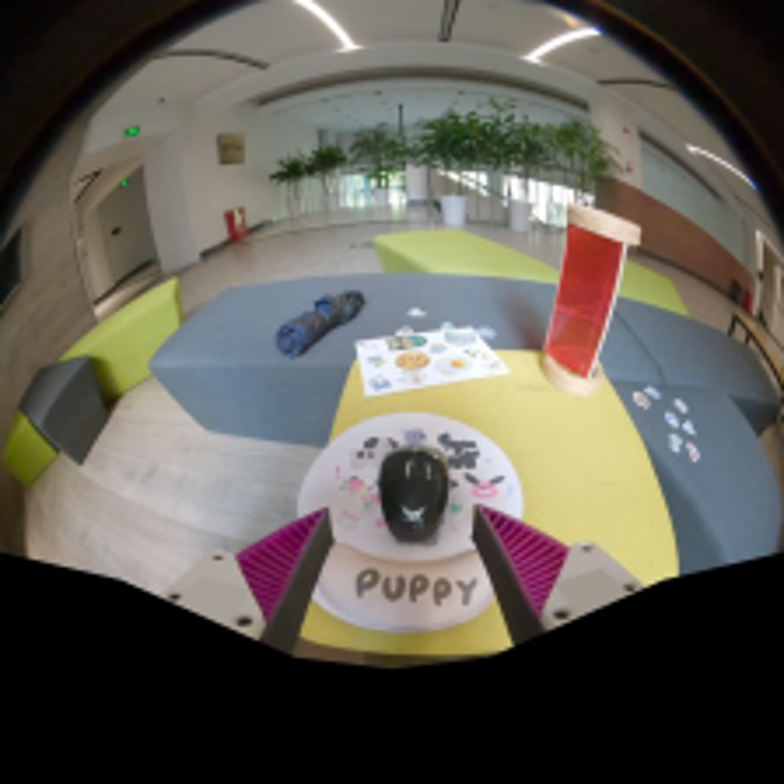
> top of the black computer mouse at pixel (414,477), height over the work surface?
Measured up from the work surface, the highest point of the black computer mouse at pixel (414,477) is at 1.9 inches.
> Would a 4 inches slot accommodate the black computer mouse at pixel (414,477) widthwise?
yes
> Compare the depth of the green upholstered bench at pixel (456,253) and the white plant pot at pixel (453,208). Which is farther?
Depth comparison of the green upholstered bench at pixel (456,253) and the white plant pot at pixel (453,208): the farther is the white plant pot.
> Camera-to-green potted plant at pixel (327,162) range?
Measured from the camera, the green potted plant at pixel (327,162) is 184.4 inches away.
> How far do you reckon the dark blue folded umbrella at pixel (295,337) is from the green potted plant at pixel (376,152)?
distance from the dark blue folded umbrella at pixel (295,337) to the green potted plant at pixel (376,152) is roughly 233.6 inches
